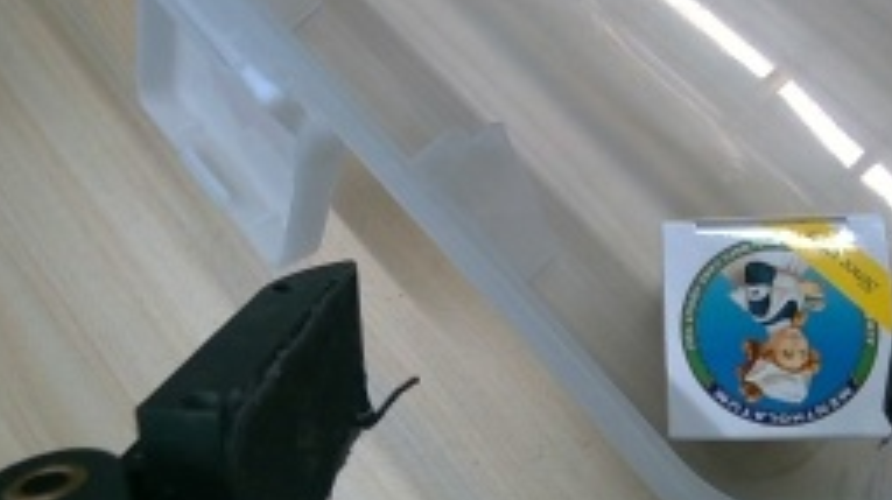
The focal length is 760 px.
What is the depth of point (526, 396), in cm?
22.1
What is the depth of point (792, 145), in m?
0.228
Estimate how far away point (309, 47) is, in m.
0.255
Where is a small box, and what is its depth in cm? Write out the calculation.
Location: (778, 281)
Opposite edges: (776, 221), (784, 438)
Apparent size = √((784 − 776)² + (438 − 221)²) = 217 px
Physical size ≈ 4.3 cm
Distance from the camera = focal length × physical size / apparent size = 760 × 4.3 / 217 = 15.1 cm
